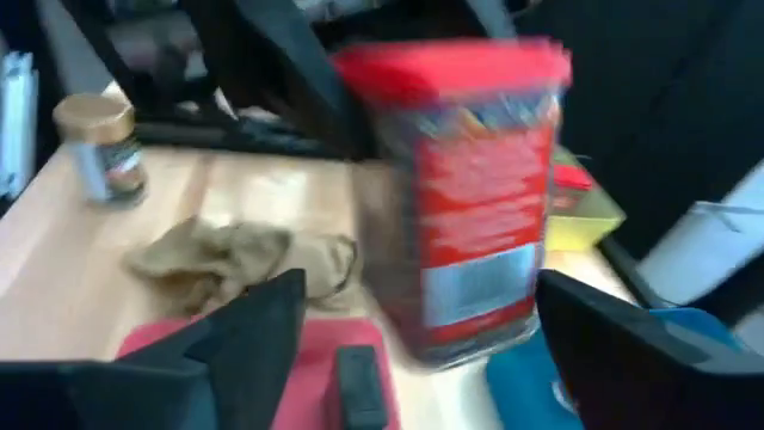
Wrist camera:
### Estimate, in the real 3D scene, the distance from the small jar at (93, 118) to the pink tray at (327, 333). Tell me briefly.
~30.2 cm

### Which lies at the greater depth: the pink tray or the small jar at (93, 118)? Answer in a sentence.
The small jar is deeper.

### Figure out the length of the small jar at (93, 118). Tell me briefly.
11.1 cm.

